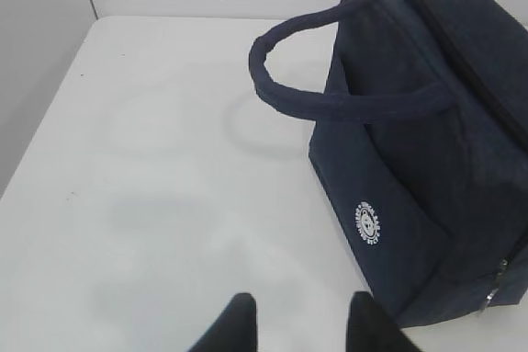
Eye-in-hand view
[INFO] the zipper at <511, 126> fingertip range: 212 millimeters
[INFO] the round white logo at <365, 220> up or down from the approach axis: down
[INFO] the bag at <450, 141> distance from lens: 262 millimeters
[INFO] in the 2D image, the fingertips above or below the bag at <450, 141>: below
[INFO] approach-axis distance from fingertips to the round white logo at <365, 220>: 230 millimeters
